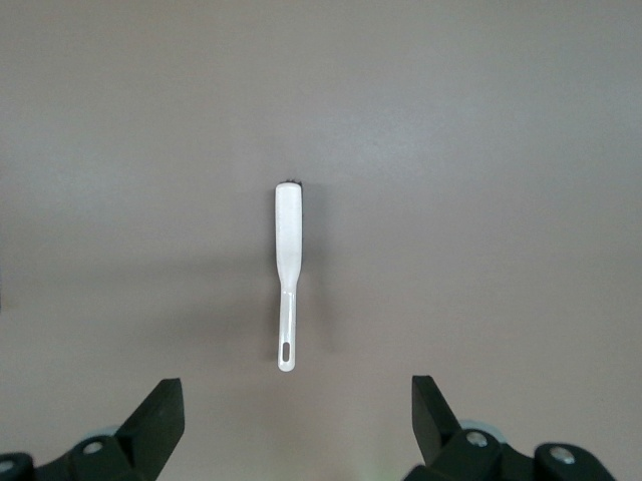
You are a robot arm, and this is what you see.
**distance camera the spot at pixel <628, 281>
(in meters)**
about 0.623m

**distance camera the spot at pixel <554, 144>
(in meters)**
about 0.592m

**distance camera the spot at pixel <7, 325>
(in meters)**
about 0.639m

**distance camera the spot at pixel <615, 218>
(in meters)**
about 0.609m

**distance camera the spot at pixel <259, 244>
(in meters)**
about 0.618m

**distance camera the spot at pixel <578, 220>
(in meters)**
about 0.609m

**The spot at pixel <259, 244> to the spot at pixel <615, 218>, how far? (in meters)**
about 0.566m

